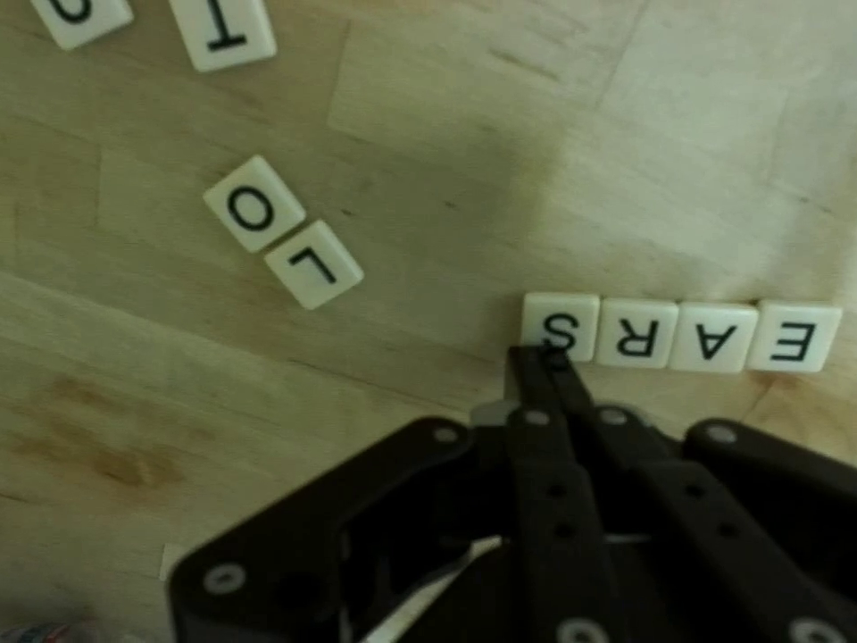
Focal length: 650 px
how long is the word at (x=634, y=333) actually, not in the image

0.075 meters

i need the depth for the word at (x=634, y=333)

0.165 meters

